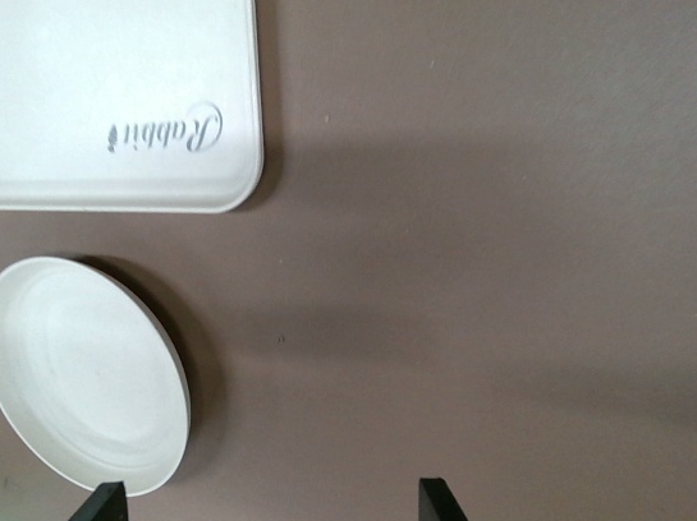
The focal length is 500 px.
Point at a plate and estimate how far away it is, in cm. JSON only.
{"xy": [86, 370], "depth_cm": 40.4}
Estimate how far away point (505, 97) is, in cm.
23.4
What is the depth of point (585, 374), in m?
0.262
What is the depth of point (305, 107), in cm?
27.1
